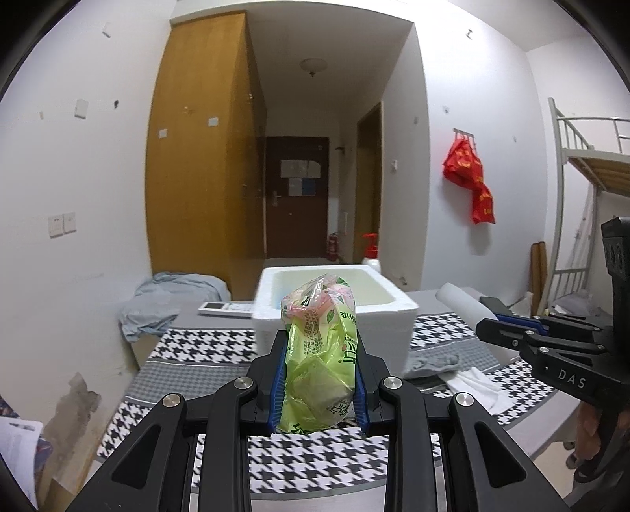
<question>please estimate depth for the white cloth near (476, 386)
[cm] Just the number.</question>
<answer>30</answer>
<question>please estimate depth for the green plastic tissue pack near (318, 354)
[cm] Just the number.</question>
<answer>9</answer>
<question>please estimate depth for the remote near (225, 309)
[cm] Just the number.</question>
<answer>56</answer>
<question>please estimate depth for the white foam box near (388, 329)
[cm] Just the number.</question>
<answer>24</answer>
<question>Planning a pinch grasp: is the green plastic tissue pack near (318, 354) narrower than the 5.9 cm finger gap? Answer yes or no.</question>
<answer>yes</answer>
